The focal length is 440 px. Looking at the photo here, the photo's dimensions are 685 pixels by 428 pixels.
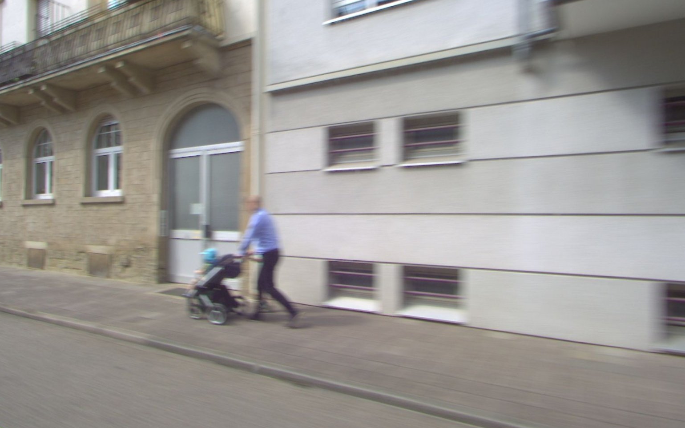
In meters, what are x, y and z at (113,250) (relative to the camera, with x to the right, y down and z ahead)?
(-5.24, 0.80, 9.76)

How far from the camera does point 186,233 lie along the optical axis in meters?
8.89

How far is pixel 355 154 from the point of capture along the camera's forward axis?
6922mm

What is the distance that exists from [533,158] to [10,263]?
13964 mm

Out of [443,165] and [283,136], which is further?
[283,136]

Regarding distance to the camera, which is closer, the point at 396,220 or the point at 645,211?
the point at 645,211

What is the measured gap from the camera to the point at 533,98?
18.1 ft

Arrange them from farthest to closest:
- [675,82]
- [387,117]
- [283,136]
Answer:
1. [283,136]
2. [387,117]
3. [675,82]

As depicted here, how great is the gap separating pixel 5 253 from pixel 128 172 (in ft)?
20.3

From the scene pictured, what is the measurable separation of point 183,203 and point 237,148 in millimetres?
1850

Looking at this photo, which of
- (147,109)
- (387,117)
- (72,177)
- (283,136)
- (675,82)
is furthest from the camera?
(72,177)

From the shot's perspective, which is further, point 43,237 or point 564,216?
point 43,237

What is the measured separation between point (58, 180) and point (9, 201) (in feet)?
9.08

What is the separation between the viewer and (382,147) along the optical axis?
652cm

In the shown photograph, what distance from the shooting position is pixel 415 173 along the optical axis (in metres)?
6.26

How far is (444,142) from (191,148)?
207 inches

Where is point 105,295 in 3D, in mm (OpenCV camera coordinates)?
(-4499, 1486, 8081)

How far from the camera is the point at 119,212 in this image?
382 inches

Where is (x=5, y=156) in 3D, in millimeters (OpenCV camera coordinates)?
(-10066, -1643, 12556)

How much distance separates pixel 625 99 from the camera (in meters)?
5.06

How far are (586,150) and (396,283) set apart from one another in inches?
114

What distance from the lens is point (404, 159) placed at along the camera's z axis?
6488 mm

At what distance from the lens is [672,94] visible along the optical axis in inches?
197
